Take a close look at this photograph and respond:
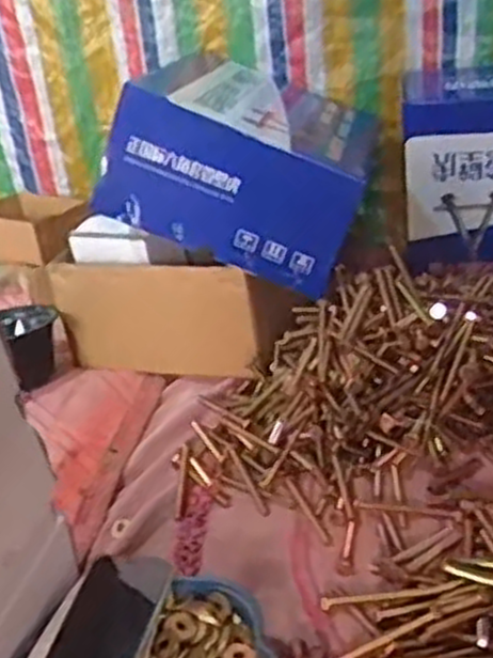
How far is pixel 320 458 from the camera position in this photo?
95.0cm

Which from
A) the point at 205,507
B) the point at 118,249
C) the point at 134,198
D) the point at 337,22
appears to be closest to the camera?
the point at 205,507

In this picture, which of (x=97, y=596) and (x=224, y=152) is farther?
(x=224, y=152)

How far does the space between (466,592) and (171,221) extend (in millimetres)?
531

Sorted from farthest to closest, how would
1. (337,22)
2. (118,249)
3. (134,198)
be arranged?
(337,22)
(118,249)
(134,198)

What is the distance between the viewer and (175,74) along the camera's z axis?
3.828 ft

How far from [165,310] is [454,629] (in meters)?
0.55

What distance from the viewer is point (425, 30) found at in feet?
4.00

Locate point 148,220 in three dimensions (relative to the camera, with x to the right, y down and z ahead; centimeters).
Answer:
(-11.4, -12.7, 101.0)

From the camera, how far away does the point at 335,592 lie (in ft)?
2.57

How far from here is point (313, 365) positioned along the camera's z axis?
0.95 metres

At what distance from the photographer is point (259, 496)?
2.986ft

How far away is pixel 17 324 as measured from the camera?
1.19m

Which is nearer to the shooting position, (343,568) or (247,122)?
(343,568)

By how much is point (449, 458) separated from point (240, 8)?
2.321 ft

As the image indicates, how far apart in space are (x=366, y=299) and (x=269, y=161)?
0.19 meters

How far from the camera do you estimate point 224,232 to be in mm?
999

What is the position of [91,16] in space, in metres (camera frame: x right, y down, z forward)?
(-0.225, -0.455, 1.254)

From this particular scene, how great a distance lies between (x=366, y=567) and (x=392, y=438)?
0.19 metres

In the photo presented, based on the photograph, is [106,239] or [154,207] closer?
[154,207]

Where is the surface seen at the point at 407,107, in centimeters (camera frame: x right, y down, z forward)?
(21.9, -30.2, 114.0)

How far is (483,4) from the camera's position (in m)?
1.18

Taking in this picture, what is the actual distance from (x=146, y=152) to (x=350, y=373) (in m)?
0.34
